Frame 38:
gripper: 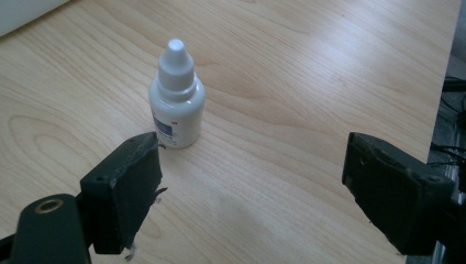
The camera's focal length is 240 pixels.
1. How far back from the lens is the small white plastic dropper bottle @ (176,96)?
The distance from the camera to the small white plastic dropper bottle @ (176,96) is 11.8 centimeters.
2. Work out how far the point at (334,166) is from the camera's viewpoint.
The distance between the lens and the point at (334,166) is 18.4 centimeters.
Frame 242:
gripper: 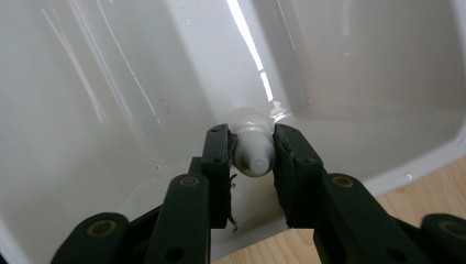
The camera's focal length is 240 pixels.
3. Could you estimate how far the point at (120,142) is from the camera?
The camera is separated from the point at (120,142) by 19.4 centimeters.
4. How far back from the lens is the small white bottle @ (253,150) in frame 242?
The distance from the camera to the small white bottle @ (253,150) in frame 242 comes out to 9.4 centimeters.
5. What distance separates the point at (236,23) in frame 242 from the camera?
By my estimate, the point at (236,23) in frame 242 is 19.5 centimeters from the camera.
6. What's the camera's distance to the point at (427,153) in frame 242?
By my estimate, the point at (427,153) in frame 242 is 8.7 centimeters from the camera.
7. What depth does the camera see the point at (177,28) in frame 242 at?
The depth of the point at (177,28) in frame 242 is 19.3 centimeters.
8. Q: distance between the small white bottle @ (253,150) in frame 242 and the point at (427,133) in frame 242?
The 3D distance between the small white bottle @ (253,150) in frame 242 and the point at (427,133) in frame 242 comes to 7.1 centimeters.
